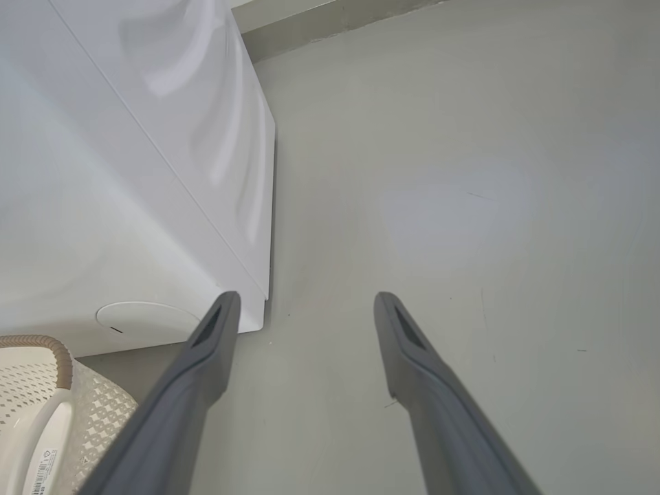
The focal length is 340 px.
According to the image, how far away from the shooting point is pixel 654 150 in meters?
0.39

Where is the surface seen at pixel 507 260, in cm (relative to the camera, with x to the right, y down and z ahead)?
(18.1, 1.4, 36.3)

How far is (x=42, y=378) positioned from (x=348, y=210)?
41.7cm

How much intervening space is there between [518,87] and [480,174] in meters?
0.17

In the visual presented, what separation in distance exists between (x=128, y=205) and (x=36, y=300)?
0.582ft

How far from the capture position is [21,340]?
0.910 ft

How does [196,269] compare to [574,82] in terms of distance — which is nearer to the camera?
[196,269]

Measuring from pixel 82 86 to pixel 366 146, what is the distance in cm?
39.7

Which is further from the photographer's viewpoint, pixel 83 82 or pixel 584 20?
pixel 584 20

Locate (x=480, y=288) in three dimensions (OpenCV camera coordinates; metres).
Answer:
(0.151, 0.041, 0.355)

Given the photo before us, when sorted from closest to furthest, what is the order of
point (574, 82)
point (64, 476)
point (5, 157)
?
point (5, 157)
point (64, 476)
point (574, 82)

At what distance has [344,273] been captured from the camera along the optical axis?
40.1cm

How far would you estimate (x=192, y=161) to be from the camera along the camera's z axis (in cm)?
26.3

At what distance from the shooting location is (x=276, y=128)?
0.59 m

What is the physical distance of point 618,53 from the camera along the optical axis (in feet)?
1.59

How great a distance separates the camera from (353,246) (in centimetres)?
41.7

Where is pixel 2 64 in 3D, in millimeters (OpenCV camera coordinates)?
(-137, -78, 122)

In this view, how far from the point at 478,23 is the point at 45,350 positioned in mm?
796

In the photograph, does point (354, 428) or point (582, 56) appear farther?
point (582, 56)

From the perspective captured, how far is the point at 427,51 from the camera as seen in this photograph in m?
0.60

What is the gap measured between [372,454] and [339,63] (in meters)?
0.65

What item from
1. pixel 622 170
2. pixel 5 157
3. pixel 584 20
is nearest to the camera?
pixel 5 157

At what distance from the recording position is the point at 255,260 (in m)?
0.36
